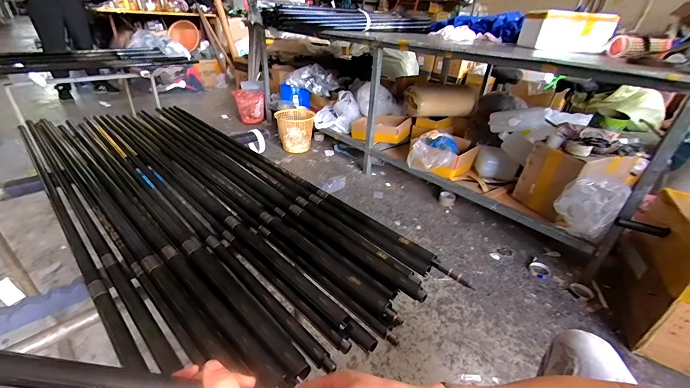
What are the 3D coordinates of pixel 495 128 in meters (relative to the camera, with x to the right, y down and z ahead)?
(0.810, -0.350, 1.652)

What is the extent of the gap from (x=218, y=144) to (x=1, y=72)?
1582 mm

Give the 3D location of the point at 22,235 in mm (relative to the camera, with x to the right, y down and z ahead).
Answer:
(-1366, 177, 1303)

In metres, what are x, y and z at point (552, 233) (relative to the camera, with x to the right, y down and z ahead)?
(0.833, 0.159, 1.234)

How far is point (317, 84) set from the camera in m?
2.376

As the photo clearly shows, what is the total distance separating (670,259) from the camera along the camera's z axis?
963 mm

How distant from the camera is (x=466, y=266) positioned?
4.207ft

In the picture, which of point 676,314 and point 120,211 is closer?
point 120,211

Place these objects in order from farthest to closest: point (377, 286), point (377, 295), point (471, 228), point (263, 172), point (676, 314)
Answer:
1. point (471, 228)
2. point (676, 314)
3. point (263, 172)
4. point (377, 286)
5. point (377, 295)

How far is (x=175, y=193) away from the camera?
682 millimetres

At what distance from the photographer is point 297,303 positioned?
17.92 inches

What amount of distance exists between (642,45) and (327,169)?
154.2 centimetres

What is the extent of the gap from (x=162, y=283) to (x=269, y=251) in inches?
6.37

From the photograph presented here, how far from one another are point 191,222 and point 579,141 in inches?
56.84

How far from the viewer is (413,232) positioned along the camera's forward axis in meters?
1.441

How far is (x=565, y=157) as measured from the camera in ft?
4.071

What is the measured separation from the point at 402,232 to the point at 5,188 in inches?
51.03

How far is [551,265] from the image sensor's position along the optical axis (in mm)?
1318

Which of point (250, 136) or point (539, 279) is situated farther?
point (539, 279)

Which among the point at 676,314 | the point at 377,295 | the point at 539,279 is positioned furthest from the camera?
the point at 539,279

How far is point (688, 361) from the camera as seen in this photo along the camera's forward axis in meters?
0.902

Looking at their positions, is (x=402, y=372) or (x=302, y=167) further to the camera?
(x=302, y=167)

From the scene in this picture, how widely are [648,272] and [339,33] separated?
1.692 m
